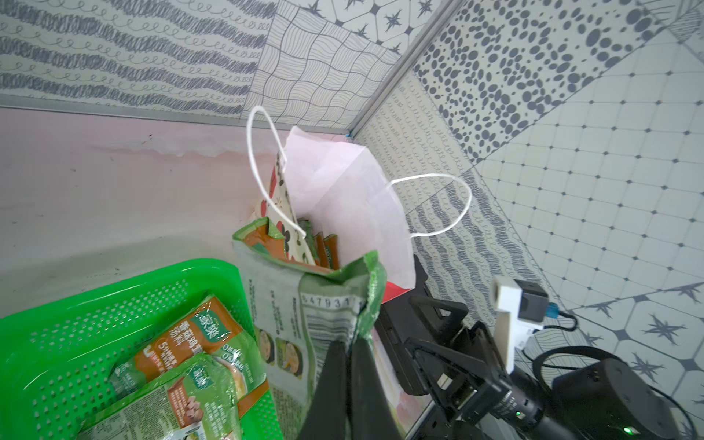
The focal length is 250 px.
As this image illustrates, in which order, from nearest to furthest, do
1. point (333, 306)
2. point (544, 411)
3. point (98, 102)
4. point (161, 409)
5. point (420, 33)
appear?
point (333, 306) < point (544, 411) < point (161, 409) < point (98, 102) < point (420, 33)

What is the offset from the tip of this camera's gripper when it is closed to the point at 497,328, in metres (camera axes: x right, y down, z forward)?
(0.173, 0.073, 0.189)

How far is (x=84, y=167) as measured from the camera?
38.0 cm

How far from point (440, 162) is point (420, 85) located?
0.701 feet

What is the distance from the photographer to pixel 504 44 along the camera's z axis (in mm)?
541

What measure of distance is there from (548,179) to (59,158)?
33.98 inches

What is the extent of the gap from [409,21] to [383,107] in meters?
0.232

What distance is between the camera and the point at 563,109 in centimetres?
48.3

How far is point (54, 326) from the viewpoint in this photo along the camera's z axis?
0.241m

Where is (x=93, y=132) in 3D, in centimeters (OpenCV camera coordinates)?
(-42.1, -12.6, 40.8)

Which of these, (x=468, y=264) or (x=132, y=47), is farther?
(x=468, y=264)

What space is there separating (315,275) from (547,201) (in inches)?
23.97

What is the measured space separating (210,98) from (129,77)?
0.135m

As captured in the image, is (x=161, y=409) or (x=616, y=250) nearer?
(x=161, y=409)

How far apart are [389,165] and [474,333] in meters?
0.575

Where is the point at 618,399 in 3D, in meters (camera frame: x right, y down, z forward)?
(0.235, 0.150, 0.213)

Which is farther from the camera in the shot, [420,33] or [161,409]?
[420,33]

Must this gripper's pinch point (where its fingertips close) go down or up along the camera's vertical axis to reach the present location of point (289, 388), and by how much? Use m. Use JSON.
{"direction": "down", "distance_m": 0.028}

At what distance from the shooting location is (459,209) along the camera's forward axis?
0.663 meters

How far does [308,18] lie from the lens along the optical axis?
484 millimetres

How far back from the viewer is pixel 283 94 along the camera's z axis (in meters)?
0.616

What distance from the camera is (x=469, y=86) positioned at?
0.604 metres

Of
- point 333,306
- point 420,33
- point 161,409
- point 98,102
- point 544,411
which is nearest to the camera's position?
point 333,306

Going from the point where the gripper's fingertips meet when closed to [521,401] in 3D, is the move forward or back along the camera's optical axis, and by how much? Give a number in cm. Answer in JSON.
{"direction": "forward", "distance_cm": 16.6}

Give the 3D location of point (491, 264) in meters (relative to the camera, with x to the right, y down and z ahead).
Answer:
(0.364, 0.120, 0.622)

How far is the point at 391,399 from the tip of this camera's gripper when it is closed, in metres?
0.499

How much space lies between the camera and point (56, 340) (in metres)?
0.256
